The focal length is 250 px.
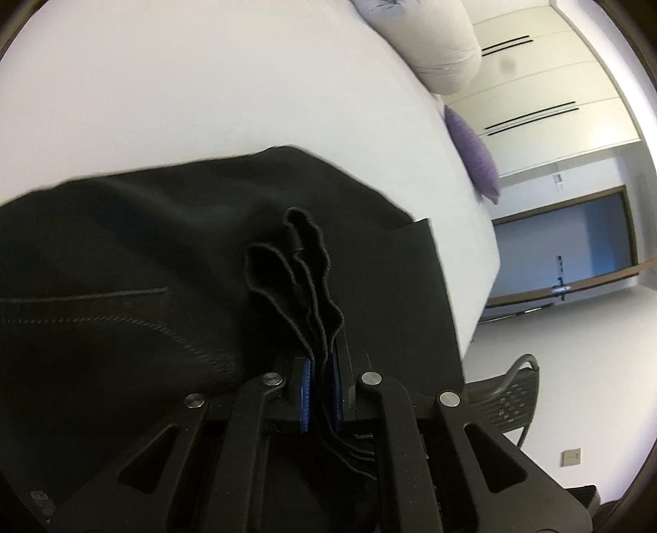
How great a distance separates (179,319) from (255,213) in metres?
0.071

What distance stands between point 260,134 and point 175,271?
0.420ft

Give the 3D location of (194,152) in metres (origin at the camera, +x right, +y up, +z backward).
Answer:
(-0.082, 0.072, -0.136)

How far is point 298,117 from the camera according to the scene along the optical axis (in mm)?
218

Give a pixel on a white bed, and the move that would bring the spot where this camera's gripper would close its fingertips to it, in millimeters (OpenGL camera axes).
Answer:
[205, 102], offset (-88, 156, -16)

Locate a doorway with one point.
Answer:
(563, 245)

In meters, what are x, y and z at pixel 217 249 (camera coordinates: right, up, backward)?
(-0.053, 0.009, -0.121)

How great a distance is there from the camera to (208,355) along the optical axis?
0.108 metres

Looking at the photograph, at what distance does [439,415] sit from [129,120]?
21.2 centimetres

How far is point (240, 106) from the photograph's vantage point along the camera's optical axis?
170mm

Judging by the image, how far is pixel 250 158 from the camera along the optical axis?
15.0 centimetres

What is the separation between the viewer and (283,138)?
0.641 feet

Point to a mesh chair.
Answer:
[505,402]

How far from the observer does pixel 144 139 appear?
0.368 ft

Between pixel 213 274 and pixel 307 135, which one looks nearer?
pixel 213 274

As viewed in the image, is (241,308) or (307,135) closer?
(241,308)

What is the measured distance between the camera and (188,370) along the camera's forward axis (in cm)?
10.0

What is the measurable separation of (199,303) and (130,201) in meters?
0.064

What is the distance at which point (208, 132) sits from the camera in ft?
0.479

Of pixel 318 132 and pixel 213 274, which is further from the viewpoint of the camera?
pixel 318 132
